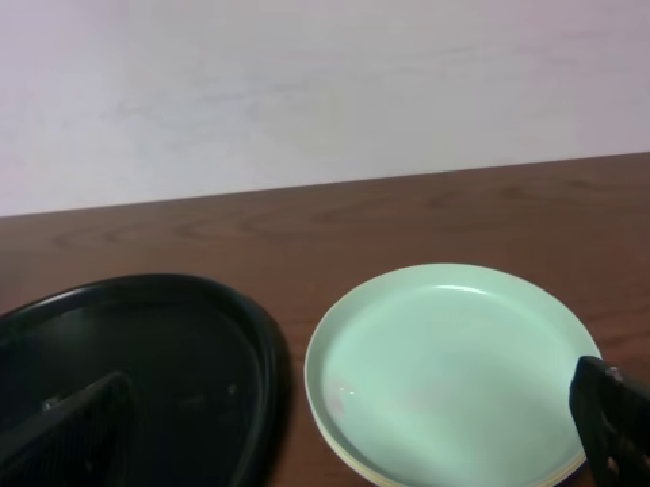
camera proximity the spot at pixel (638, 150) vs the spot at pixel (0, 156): spot at pixel (638, 150)
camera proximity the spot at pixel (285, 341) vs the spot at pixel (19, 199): spot at pixel (285, 341)
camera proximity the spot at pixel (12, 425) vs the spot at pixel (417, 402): spot at pixel (417, 402)
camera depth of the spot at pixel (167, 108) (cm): 61.1
